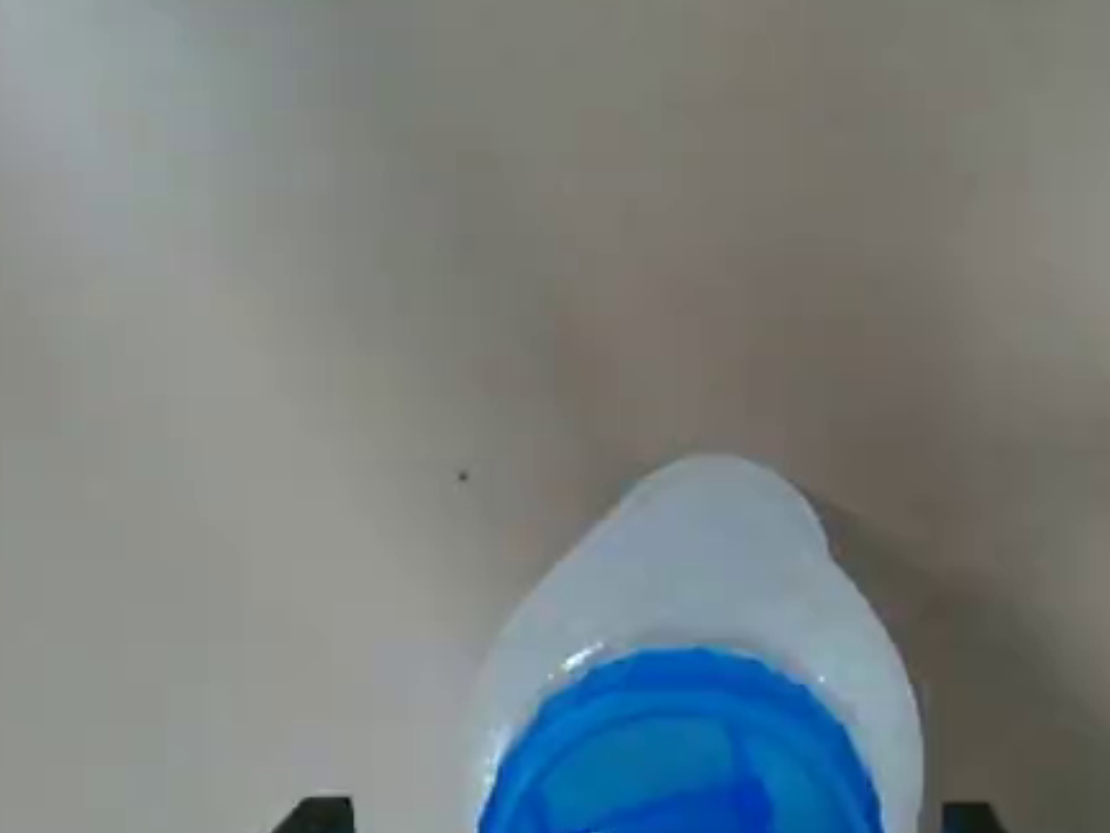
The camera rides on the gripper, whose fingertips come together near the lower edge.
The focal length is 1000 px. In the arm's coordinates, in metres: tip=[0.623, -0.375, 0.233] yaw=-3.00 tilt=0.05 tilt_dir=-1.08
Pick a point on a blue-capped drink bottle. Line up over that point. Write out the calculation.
Blue-capped drink bottle: pixel (701, 636)
Where the gripper would land: (654, 815)
Error right in the picture ≈ 0.007 m
Error up in the picture ≈ 0.027 m
Picture right, in the arm's axes = (cos(yaw), sin(yaw)) = (cos(-3.00), sin(-3.00)) = (-0.990, -0.141)
Picture up, in the arm's axes = (-sin(yaw), cos(yaw)) = (0.141, -0.990)
Move = error right * picture right + error up * picture up = 0.007 * (-0.990, -0.141) + 0.027 * (0.141, -0.990) = (-0.003, -0.028) m
Goal = tip + move = (0.623, -0.375) + (-0.003, -0.028) = (0.620, -0.403) m
Distance to move = sqrt((-0.003)^2 + (-0.028)^2) = 0.028 m
Lined up before moving (within 0.02 m)? 0.028 >= 0.02, so no
